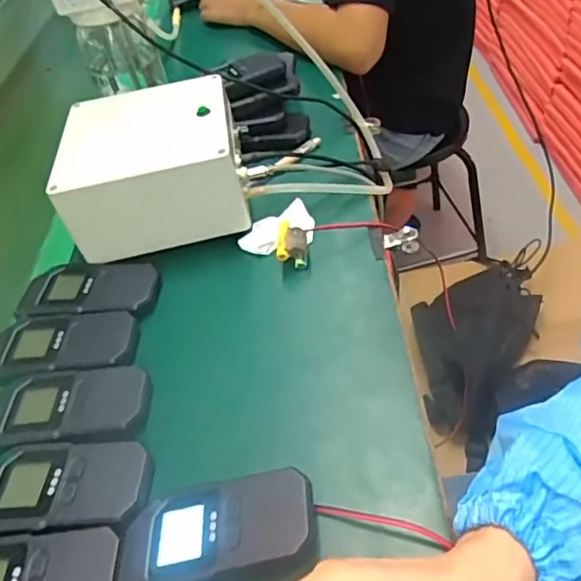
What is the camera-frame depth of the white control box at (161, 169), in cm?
57.8
